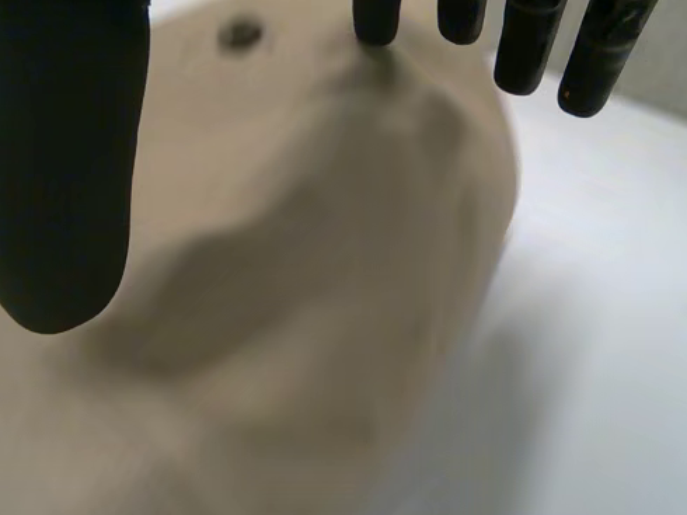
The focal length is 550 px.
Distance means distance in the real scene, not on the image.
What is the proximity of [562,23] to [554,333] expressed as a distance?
0.461m

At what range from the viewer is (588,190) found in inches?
14.49

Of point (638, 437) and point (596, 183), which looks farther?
point (596, 183)

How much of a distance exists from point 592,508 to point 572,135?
349 mm

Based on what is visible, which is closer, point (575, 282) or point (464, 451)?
point (464, 451)

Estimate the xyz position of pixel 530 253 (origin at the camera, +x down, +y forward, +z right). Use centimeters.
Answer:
(-0.2, 29.1, 9.9)

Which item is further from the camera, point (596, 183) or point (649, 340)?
point (596, 183)

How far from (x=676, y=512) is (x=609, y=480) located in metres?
0.022

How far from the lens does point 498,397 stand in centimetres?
20.9

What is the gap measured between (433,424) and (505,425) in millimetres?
26

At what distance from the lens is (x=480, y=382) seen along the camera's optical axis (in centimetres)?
21.3

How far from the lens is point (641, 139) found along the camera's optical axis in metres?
0.471

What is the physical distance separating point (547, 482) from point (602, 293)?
0.391ft

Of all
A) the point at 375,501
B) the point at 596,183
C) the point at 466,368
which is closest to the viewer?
the point at 375,501

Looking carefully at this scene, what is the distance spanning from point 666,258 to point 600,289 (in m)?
0.067

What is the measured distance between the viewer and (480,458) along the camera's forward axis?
0.620ft

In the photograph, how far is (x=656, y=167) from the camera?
422 millimetres

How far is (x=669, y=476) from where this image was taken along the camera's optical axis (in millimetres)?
192

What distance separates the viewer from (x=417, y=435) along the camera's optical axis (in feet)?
0.634

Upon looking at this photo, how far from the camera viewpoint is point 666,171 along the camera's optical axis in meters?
0.417

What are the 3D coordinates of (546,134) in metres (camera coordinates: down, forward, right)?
(-0.101, 0.446, 0.166)

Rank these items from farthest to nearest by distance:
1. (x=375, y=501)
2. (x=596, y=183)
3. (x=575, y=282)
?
(x=596, y=183), (x=575, y=282), (x=375, y=501)

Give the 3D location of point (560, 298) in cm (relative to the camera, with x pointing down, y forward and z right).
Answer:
(1.9, 26.3, 10.4)
